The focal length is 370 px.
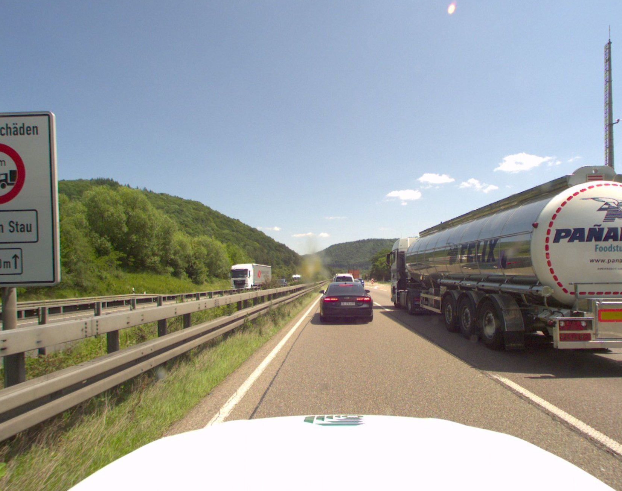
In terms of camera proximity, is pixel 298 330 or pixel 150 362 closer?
pixel 150 362

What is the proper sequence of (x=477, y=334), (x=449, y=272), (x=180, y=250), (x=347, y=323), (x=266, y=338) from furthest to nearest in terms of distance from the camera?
(x=180, y=250) > (x=347, y=323) > (x=449, y=272) > (x=266, y=338) > (x=477, y=334)

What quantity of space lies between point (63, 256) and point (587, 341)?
7175mm

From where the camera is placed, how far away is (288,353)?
7.54 meters

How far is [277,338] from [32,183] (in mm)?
6150

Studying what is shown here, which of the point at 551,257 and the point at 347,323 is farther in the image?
the point at 347,323

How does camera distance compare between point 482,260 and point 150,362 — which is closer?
point 150,362

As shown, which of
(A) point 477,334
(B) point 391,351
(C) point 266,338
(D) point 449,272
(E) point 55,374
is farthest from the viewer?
(D) point 449,272

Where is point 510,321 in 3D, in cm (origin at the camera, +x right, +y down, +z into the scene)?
(373, 141, 655)

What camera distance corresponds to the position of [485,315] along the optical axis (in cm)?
781

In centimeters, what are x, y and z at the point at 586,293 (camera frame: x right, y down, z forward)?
(437, 75, 552)

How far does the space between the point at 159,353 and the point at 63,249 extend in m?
1.73

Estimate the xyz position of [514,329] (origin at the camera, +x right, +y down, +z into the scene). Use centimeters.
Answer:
(371, 151, 636)

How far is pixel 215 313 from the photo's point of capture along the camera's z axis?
33.1ft

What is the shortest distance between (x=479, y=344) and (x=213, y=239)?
7056 centimetres

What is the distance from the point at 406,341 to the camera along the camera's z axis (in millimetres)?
8421

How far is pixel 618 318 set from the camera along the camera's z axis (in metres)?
4.99

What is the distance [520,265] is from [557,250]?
94cm

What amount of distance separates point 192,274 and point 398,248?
55.8 meters

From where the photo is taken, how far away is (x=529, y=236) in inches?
246

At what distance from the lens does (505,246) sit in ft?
23.2

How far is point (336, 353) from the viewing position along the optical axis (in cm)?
724

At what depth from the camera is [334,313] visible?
1163 cm
